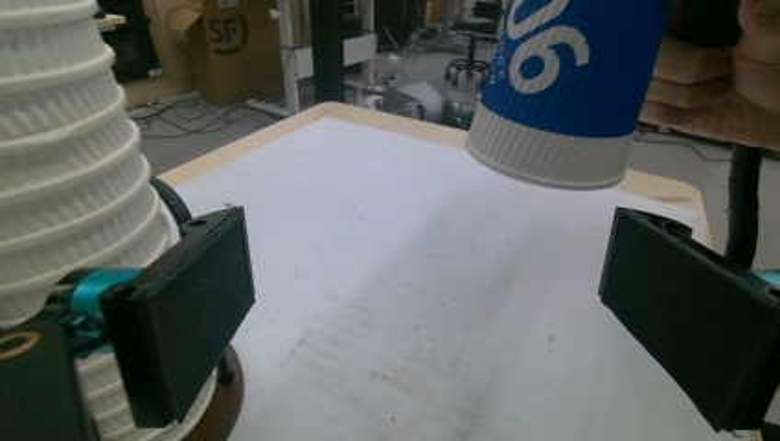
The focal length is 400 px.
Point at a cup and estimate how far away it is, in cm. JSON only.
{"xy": [567, 81], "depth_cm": 15.4}
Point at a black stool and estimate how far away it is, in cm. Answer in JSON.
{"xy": [477, 24], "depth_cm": 285.6}
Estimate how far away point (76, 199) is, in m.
0.124
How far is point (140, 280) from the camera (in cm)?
6.7
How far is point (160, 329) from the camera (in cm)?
6.4
